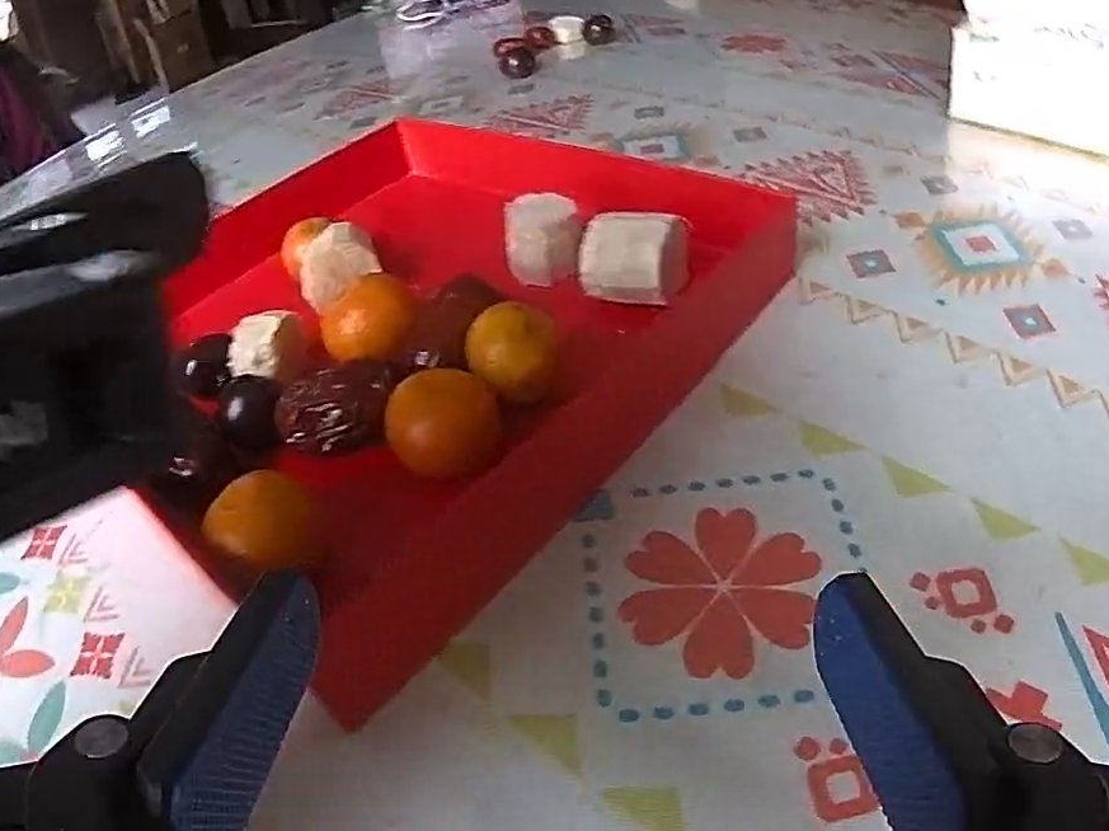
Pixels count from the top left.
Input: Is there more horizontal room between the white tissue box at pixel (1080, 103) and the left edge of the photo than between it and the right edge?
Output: Yes.
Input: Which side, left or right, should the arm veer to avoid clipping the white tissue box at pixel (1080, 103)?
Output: Left.
